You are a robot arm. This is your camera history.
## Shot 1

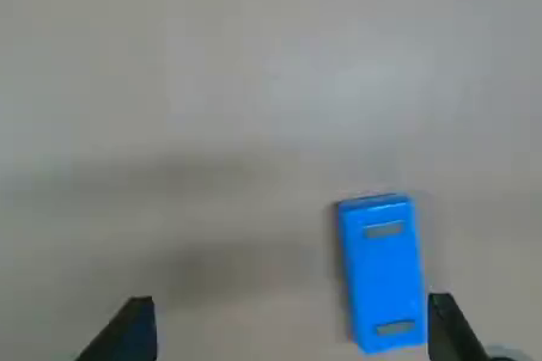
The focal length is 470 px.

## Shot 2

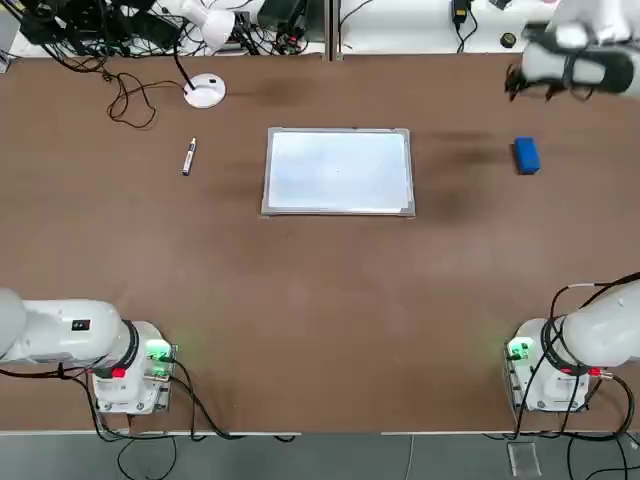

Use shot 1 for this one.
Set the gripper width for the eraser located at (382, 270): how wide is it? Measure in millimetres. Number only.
59
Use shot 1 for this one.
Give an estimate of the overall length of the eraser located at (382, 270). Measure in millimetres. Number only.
113
